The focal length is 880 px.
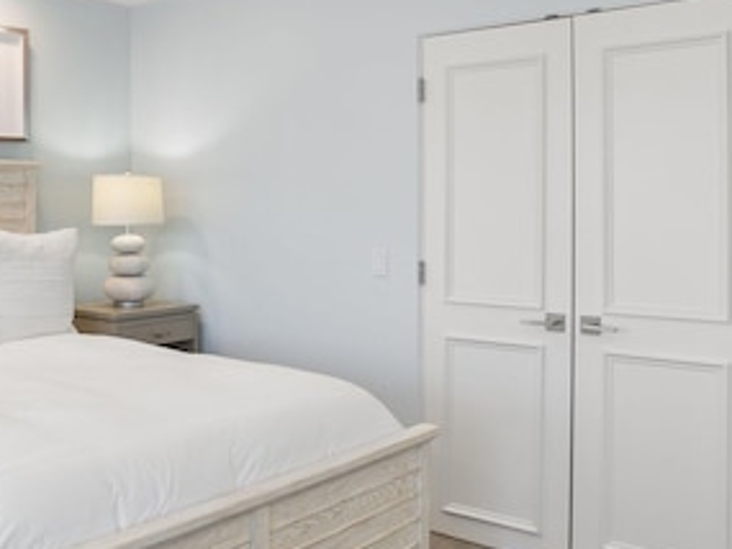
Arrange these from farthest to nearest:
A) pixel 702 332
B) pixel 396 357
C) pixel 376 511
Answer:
pixel 396 357
pixel 702 332
pixel 376 511

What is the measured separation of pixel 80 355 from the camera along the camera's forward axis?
3.22m

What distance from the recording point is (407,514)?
2856 millimetres

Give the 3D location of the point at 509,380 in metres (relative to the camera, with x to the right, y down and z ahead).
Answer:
(0.54, 0.42, 3.69)

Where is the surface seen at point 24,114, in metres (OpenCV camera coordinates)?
(-1.71, -0.81, 4.18)

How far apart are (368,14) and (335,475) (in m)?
2.24

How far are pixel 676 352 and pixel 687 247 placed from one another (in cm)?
37

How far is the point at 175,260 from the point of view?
4.70 meters

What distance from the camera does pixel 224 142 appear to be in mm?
4450

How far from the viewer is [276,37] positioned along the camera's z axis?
4231 mm

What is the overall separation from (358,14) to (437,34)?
417 millimetres

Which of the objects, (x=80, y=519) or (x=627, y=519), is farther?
(x=627, y=519)

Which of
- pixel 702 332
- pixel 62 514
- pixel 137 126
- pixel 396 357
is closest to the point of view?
pixel 62 514

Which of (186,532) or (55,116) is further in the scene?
(55,116)

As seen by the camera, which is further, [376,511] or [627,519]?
[627,519]

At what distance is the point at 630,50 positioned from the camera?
11.1 ft

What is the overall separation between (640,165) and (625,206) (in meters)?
0.15

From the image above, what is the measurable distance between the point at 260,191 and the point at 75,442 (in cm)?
244

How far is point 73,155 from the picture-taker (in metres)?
4.49

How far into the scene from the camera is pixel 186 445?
7.17 ft

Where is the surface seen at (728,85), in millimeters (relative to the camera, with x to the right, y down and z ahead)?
(1165, -631, 3213)

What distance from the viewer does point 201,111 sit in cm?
452

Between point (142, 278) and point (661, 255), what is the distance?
2.35 m
